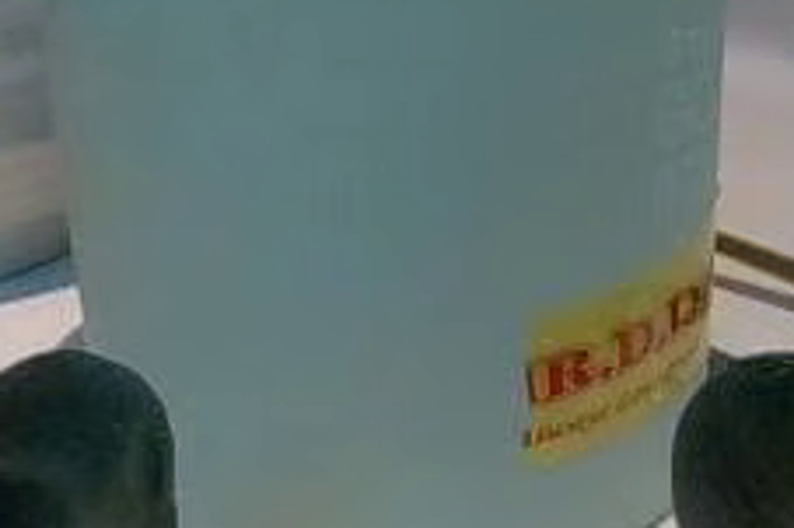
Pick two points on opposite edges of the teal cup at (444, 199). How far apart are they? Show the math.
Physical size ~ 7.5 cm
Opposite edges: (75, 228), (716, 179)
Apparent size = sqrt((716 - 75)**2 + (228 - 179)**2) = 643 px
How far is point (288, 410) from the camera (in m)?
0.156
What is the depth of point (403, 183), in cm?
14.2
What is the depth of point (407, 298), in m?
0.147
